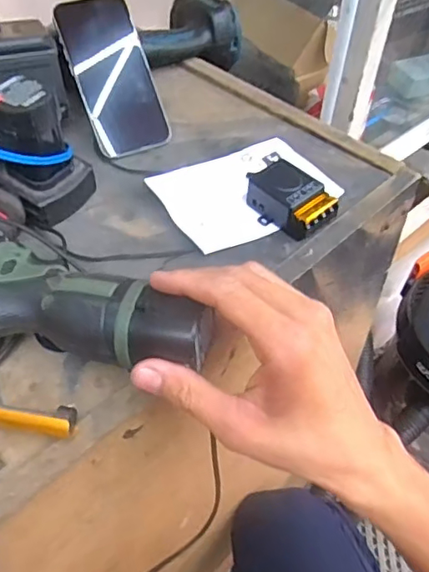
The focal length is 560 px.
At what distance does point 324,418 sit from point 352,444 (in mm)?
30

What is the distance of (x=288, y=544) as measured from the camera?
1.886 feet

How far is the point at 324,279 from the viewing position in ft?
1.531

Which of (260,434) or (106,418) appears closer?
(260,434)

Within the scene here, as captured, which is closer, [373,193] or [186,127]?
[373,193]

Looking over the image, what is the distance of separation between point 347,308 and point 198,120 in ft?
0.799

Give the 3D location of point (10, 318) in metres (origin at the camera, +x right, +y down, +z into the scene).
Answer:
(-0.125, 0.020, 0.345)

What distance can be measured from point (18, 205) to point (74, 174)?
0.186 ft

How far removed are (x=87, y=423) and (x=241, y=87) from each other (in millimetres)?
409

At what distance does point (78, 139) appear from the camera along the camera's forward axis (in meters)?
0.524

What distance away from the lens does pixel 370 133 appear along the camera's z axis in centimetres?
114.0

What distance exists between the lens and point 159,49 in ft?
2.005

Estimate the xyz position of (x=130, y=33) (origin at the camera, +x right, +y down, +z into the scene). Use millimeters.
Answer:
(-79, -237, 530)

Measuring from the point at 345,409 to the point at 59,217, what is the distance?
0.936 ft

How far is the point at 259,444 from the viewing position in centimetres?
30.6

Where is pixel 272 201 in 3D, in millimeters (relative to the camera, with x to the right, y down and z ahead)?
(47, -68, 448)

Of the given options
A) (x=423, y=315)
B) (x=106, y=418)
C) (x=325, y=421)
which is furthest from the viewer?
(x=423, y=315)

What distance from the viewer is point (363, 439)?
1.043 feet

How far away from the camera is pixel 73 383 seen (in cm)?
36.4

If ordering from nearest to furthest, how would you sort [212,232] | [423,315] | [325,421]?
[325,421], [212,232], [423,315]

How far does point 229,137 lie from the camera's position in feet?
1.827

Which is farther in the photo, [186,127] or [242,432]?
[186,127]

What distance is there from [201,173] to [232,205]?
50mm
